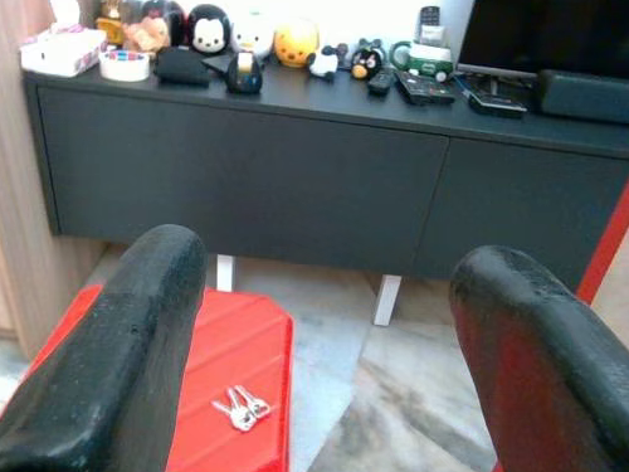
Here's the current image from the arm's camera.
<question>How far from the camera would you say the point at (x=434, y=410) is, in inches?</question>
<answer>42.3 inches</answer>
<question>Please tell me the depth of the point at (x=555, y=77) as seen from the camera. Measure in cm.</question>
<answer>102.3 centimetres</answer>
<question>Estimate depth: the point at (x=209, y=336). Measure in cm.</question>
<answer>56.9 centimetres</answer>
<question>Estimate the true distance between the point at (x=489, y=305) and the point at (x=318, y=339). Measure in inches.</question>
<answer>45.1 inches</answer>
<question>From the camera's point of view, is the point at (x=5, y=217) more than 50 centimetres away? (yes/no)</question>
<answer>yes</answer>
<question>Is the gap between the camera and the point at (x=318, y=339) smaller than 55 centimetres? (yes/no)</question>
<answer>no</answer>
